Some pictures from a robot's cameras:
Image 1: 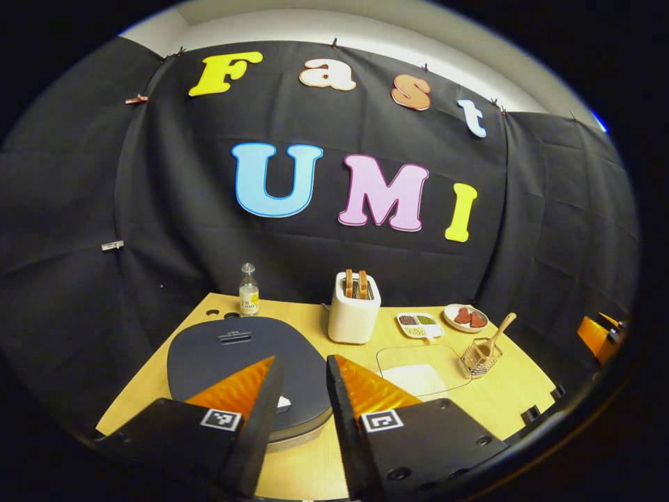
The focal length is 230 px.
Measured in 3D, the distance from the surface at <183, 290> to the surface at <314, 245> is 0.567 meters.
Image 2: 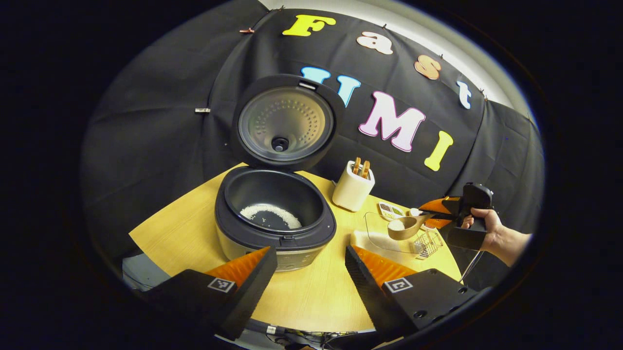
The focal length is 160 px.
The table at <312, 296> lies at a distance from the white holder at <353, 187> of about 0.427 meters.
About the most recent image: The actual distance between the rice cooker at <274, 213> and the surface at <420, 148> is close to 0.902 meters.
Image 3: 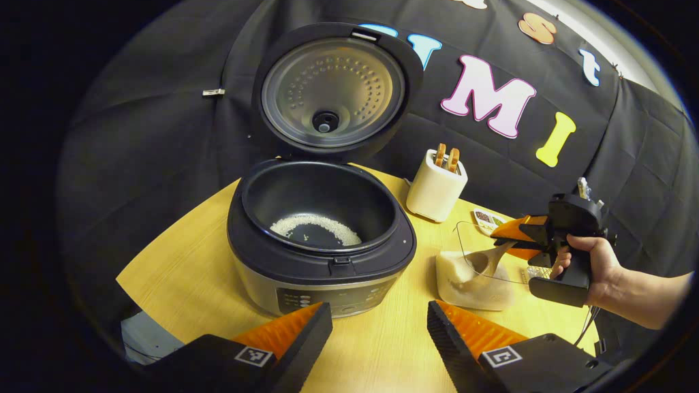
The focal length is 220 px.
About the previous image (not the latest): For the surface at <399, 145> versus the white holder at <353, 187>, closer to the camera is the white holder at <353, 187>.
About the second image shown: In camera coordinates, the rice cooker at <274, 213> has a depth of 0.371 meters.
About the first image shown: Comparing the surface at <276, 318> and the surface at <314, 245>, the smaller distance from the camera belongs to the surface at <276, 318>.
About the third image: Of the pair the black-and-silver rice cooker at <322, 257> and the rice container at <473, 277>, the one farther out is the rice container.
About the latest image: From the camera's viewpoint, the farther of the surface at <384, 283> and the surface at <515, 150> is the surface at <515, 150>.
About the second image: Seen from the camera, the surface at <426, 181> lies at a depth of 0.830 meters.
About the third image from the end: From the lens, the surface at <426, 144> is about 0.799 meters away.
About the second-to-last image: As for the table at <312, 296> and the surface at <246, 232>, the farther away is the table at <312, 296>.
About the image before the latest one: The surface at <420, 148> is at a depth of 0.762 meters.
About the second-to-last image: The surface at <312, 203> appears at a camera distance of 0.344 meters.
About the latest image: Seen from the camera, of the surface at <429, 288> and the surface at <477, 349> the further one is the surface at <429, 288>.
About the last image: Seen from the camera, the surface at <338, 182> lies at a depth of 0.355 meters.
